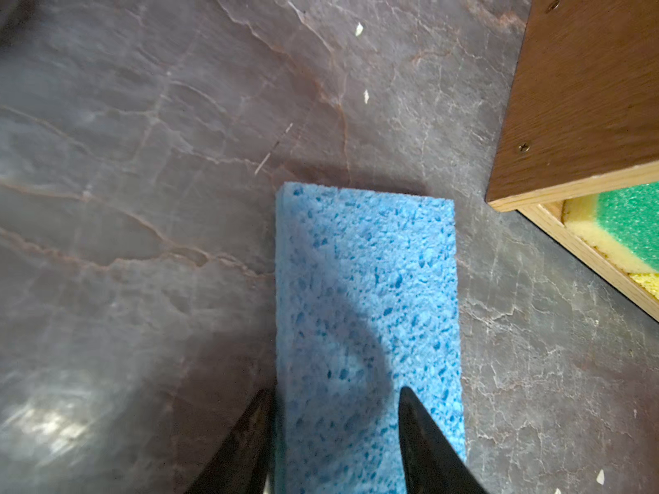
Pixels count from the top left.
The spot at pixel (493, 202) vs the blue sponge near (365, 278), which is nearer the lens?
The blue sponge near (365, 278).
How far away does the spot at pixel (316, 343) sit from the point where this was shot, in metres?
Approximately 0.093 metres.
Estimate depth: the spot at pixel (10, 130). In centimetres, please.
Approximately 7.8 centimetres.
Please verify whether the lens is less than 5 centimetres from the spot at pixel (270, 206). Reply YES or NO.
NO.
